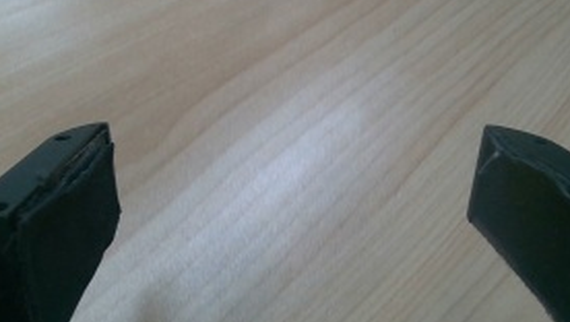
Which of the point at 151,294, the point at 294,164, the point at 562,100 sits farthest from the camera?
the point at 562,100

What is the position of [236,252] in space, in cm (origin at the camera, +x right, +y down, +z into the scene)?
(-1.6, 3.0, 14.5)

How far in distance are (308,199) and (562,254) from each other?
0.090m

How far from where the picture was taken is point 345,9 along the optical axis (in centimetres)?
21.0

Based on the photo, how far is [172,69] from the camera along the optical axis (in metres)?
0.178

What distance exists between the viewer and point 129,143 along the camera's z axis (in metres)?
0.159

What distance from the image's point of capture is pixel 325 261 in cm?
14.8

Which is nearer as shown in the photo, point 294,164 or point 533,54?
point 294,164

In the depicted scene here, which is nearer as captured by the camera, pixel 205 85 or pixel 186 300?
pixel 186 300

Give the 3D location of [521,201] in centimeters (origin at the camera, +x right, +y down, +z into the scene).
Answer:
(4.5, 0.8, 8.7)

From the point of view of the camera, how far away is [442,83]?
7.65 inches

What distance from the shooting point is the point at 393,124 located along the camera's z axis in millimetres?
180

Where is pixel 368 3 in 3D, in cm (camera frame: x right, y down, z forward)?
(4.0, -7.6, 21.5)

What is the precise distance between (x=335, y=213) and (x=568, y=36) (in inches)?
6.28

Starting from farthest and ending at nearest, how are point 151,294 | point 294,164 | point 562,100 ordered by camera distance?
1. point 562,100
2. point 294,164
3. point 151,294

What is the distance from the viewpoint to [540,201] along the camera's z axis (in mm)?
82

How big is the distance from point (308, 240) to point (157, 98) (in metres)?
0.079

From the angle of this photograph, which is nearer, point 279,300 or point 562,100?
point 279,300

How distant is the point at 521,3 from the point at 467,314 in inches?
6.59

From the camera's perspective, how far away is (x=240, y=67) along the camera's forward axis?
7.24 inches

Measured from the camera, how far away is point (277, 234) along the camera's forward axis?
150 millimetres

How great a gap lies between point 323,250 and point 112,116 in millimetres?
90

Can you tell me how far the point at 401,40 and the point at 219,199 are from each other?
11.4 cm
